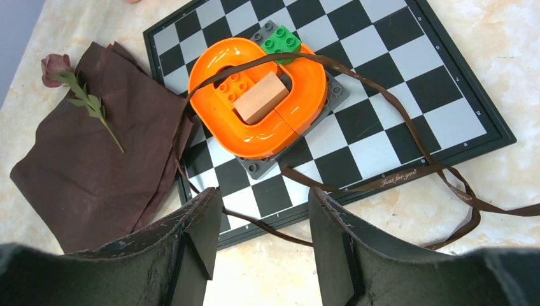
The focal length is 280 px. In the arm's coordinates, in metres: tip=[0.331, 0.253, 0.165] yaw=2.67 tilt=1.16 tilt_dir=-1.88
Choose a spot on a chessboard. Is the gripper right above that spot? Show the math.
Chessboard: pixel (385, 36)
Going straight down, the gripper lands at: (310, 208)
Gap right in the image: about 0.083 m
Gap up in the image: about 0.165 m
Image right, in the arm's axes = (cos(yaw), sin(yaw)) = (cos(2.67), sin(2.67)) = (-0.891, 0.454)
Image up, in the arm's axes = (-sin(yaw), cos(yaw)) = (-0.454, -0.891)
Move = gap right * image right + gap up * image up = 0.083 * (-0.891, 0.454) + 0.165 * (-0.454, -0.891) = (-0.149, -0.109) m
Goal = tip + move = (0.331, 0.253) + (-0.149, -0.109) = (0.182, 0.144) m
Length of the move = sqrt((-0.149)^2 + (-0.109)^2) = 0.185 m
Lined up (within 0.02 m)? 0.185 >= 0.02, so no
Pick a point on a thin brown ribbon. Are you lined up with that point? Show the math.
Thin brown ribbon: pixel (411, 173)
Going straight down, the gripper lands at: (310, 208)
Gap right in the image: about 0.089 m
Gap up in the image: about 0.025 m
Image right, in the arm's axes = (cos(yaw), sin(yaw)) = (cos(2.67), sin(2.67)) = (-0.891, 0.454)
Image up, in the arm's axes = (-sin(yaw), cos(yaw)) = (-0.454, -0.891)
Move = gap right * image right + gap up * image up = 0.089 * (-0.891, 0.454) + 0.025 * (-0.454, -0.891) = (-0.091, 0.018) m
Goal = tip + move = (0.331, 0.253) + (-0.091, 0.018) = (0.240, 0.271) m
Length of the move = sqrt((-0.091)^2 + 0.018^2) = 0.093 m
Lined up (within 0.02 m)? 0.093 >= 0.02, so no
